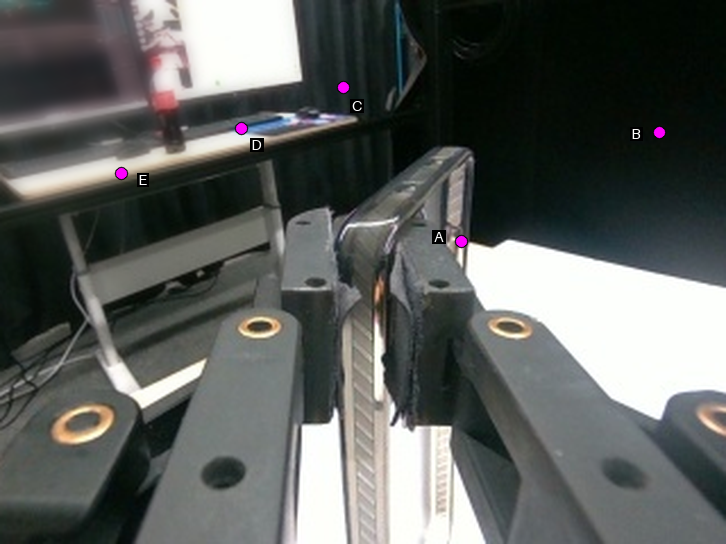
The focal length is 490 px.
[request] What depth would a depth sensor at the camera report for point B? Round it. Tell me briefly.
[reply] That's 112 centimeters.
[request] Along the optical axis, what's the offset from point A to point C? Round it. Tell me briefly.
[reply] 237 centimeters farther.
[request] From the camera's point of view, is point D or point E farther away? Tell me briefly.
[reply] Point D is farther.
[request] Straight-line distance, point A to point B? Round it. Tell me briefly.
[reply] Somewhere around 116 centimeters.
